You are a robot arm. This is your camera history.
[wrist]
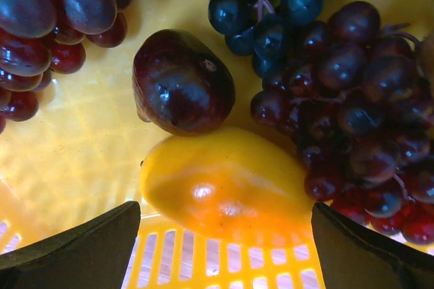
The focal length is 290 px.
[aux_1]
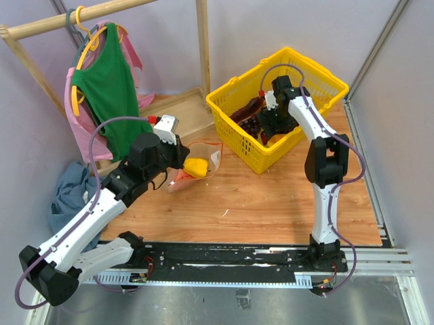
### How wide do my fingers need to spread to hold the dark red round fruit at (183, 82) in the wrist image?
around 4.8 cm

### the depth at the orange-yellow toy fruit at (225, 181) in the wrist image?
around 14.5 cm

